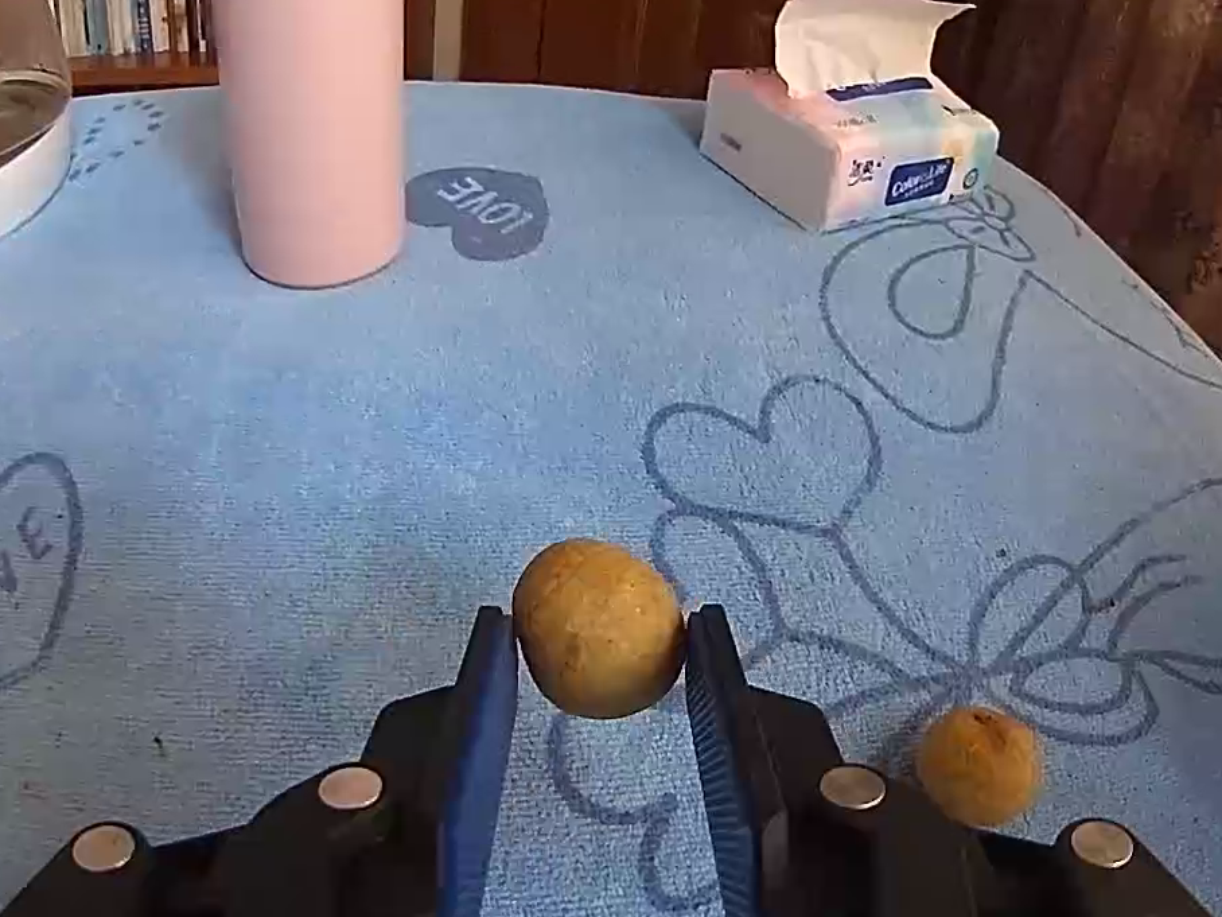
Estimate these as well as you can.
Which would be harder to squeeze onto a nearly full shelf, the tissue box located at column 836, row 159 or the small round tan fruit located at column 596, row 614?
the tissue box

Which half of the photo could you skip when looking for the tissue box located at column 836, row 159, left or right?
left

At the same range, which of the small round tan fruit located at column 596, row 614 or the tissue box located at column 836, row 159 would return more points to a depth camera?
the tissue box

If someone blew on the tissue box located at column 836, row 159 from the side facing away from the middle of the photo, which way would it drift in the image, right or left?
left

